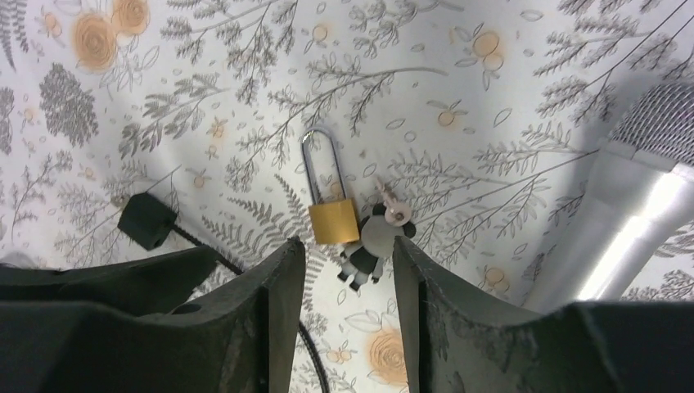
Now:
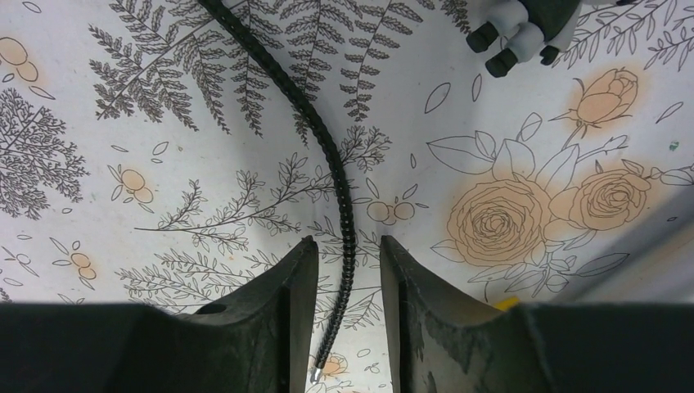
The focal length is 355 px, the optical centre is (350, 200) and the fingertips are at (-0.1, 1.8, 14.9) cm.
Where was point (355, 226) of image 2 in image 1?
[323, 365]
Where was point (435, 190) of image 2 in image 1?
[358, 341]
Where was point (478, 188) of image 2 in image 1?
[379, 339]
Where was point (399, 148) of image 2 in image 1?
[332, 322]
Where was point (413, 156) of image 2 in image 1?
[340, 326]
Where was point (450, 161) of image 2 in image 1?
[359, 326]
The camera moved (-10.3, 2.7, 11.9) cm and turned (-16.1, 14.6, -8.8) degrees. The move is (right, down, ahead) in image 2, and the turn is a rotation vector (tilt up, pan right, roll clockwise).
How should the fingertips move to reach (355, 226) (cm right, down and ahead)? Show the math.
Same point in image 1: (323, 365)
Lens distortion: small
With the camera's turn undone = (323, 365) rotated by (16.1, -14.6, 8.8) degrees = (217, 248)
Shift in x = 217 - 355 = -138 px
Pixels from centre = 217 - 350 = -133 px
Depth = (focal length · move right - pixels from centre · move ahead) / shift = (355 · (-10.3) - (-133) · 11.9) / (-138) = (-3656.5 - (-1582.7)) / (-138) = -2073.8 / (-138) = 15.0 cm
Right of the camera = (x - centre x) · depth / focal length = (355 - 350) · 15.0 / 355 = 0.2 cm
Down from the camera = (y - centre y) · depth / focal length = (226 - 200) · 15.0 / 355 = 1.1 cm
From the fingertips = (right, down, depth) - fingertips = (0.2, 1.1, 15.0) - (-0.1, 1.8, 14.9) = (0.3, -0.7, 0.1) cm
Between the fingers? maybe
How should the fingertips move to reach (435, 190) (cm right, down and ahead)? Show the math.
Same point in image 1: (358, 341)
Lens distortion: small
With the camera's turn undone = (358, 341) rotated by (16.1, -14.6, 8.8) degrees = (255, 230)
Shift in x = 255 - 435 = -180 px
Pixels from centre = 255 - 350 = -95 px
Depth = (focal length · move right - pixels from centre · move ahead) / shift = (355 · (-10.3) - (-95) · 11.9) / (-180) = (-3656.5 - (-1130.5)) / (-180) = -2526 / (-180) = 14.0 cm
Right of the camera = (x - centre x) · depth / focal length = (435 - 350) · 14.0 / 355 = 3.4 cm
Down from the camera = (y - centre y) · depth / focal length = (190 - 200) · 14.0 / 355 = -0.4 cm
From the fingertips = (right, down, depth) - fingertips = (3.4, -0.4, 14.0) - (-0.1, 1.8, 14.9) = (3.5, -2.2, -0.9) cm
Between the fingers? no
